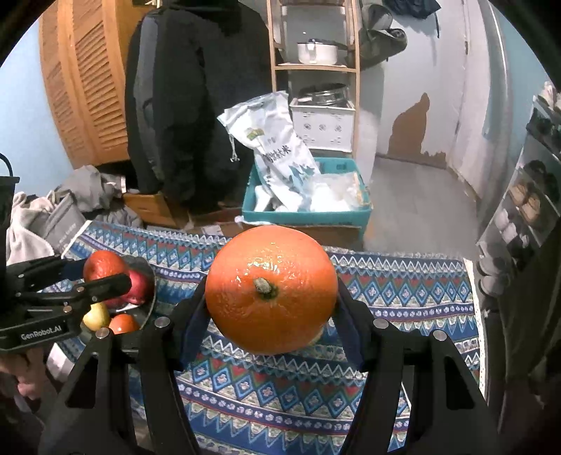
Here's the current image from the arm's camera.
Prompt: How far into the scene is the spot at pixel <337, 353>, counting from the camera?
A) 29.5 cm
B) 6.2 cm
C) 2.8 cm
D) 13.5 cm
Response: A)

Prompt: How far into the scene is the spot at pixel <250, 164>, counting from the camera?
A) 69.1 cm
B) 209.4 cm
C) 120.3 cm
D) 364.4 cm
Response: A)

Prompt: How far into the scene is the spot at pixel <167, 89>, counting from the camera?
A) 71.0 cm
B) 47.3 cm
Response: B)

